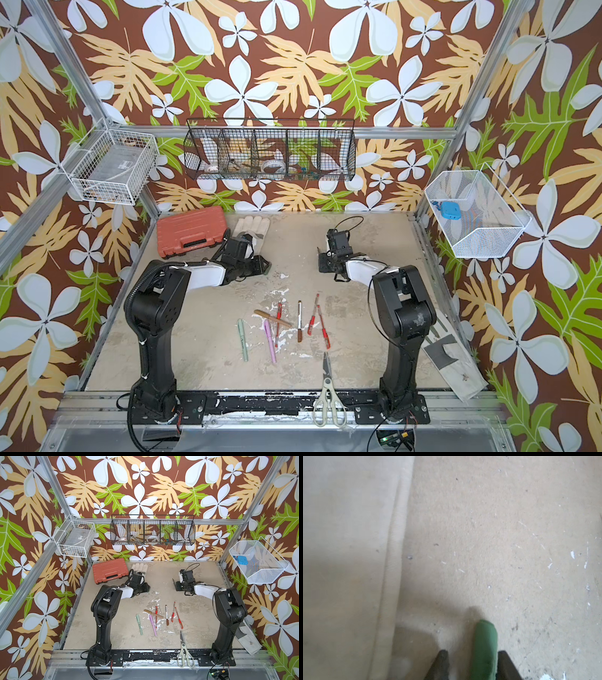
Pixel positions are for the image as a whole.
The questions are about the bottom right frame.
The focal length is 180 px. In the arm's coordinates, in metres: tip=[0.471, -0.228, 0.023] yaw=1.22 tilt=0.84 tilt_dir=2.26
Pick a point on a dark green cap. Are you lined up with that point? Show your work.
Dark green cap: pixel (484, 638)
Where the gripper would land if lowered straight down: (463, 657)
Error right in the picture ~ 0.008 m
Error up in the picture ~ 0.009 m
Picture right, in the arm's axes = (cos(yaw), sin(yaw)) = (cos(1.22), sin(1.22)) = (0.344, 0.939)
Picture up, in the arm's axes = (-sin(yaw), cos(yaw)) = (-0.939, 0.344)
Move = error right * picture right + error up * picture up = 0.008 * (0.344, 0.939) + 0.009 * (-0.939, 0.344) = (-0.006, 0.011) m
New position = tip + move = (0.471, -0.228) + (-0.006, 0.011) = (0.465, -0.217) m
Distance to move = sqrt((-0.006)**2 + 0.011**2) = 0.013 m
Lined up (within 0.02 m)? 0.013 < 0.02, so yes
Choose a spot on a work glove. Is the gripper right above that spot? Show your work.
Work glove: pixel (313, 541)
Where the gripper would land if lowered straight down: (463, 657)
Error right in the picture ~ -0.071 m
Error up in the picture ~ 0.049 m
Picture right, in the arm's axes = (cos(yaw), sin(yaw)) = (cos(1.22), sin(1.22)) = (0.344, 0.939)
Picture up, in the arm's axes = (-sin(yaw), cos(yaw)) = (-0.939, 0.344)
Move = error right * picture right + error up * picture up = -0.071 * (0.344, 0.939) + 0.049 * (-0.939, 0.344) = (-0.070, -0.050) m
New position = tip + move = (0.471, -0.228) + (-0.070, -0.050) = (0.401, -0.278) m
Distance to move = sqrt((-0.070)**2 + (-0.050)**2) = 0.086 m
Lined up (within 0.02 m)? 0.086 >= 0.02, so no
